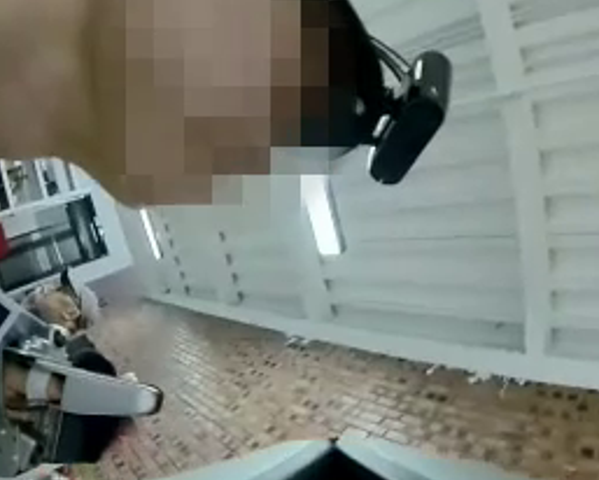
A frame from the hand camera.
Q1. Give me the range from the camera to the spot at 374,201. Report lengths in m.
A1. Approximately 2.242 meters.

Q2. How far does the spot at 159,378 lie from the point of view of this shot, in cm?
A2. It's 246.9 centimeters away.

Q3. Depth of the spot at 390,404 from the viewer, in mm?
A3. 1505 millimeters or so.

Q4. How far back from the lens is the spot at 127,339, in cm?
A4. Maybe 360.7 centimeters.

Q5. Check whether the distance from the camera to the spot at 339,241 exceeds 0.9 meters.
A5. Yes

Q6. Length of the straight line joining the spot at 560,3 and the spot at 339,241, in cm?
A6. Around 166.1 centimeters, point to point.

